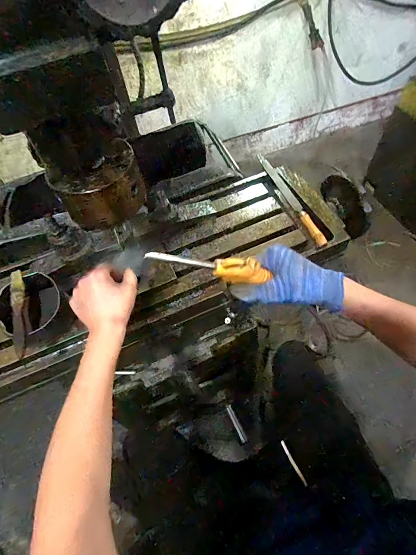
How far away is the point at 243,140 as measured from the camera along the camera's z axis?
1947 millimetres

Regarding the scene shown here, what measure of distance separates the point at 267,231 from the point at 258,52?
1416 mm

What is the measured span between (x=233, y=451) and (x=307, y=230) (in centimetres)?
45.9

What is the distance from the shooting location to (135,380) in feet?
2.16

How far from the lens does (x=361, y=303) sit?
0.36m

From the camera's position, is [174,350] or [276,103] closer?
[174,350]

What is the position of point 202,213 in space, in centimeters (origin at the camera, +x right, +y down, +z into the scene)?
(-1.1, -12.6, 60.2)

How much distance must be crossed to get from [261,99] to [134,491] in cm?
190.8

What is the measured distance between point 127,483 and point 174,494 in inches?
3.46

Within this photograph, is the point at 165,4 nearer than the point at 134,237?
Yes

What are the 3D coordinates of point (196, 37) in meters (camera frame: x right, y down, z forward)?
(-0.052, -1.093, 1.380)

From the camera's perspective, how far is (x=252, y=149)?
6.592 ft

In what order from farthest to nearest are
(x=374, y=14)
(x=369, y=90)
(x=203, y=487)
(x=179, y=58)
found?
(x=369, y=90), (x=374, y=14), (x=179, y=58), (x=203, y=487)

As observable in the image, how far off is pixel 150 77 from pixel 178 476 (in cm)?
164.7

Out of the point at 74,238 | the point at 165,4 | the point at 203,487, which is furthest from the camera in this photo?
the point at 203,487

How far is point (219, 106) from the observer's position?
1698 millimetres

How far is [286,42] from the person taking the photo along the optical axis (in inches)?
60.39

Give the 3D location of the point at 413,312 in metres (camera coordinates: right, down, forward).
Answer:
(0.231, 0.038, 0.348)

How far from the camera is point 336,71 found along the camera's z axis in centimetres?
177.8

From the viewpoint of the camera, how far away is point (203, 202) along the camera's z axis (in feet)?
2.02

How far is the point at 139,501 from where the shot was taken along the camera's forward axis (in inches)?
22.54

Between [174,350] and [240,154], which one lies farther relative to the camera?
[240,154]

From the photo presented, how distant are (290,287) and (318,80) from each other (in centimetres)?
192.6
